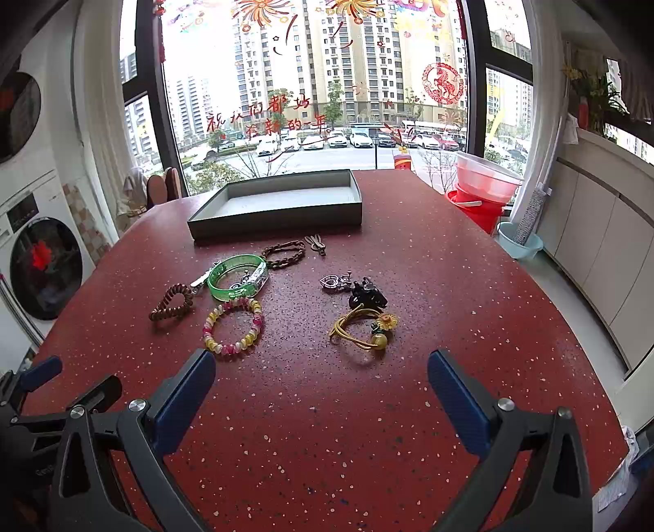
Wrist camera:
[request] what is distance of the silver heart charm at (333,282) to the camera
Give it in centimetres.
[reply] 27.4 centimetres.
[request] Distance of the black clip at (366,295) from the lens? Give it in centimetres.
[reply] 23.5 centimetres.
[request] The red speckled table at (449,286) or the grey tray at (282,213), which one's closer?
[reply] The red speckled table.
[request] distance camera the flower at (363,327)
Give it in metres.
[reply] 0.226 metres.
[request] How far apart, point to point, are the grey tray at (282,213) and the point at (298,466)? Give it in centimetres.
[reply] 33.0 centimetres.
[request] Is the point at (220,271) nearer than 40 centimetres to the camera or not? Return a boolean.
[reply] True
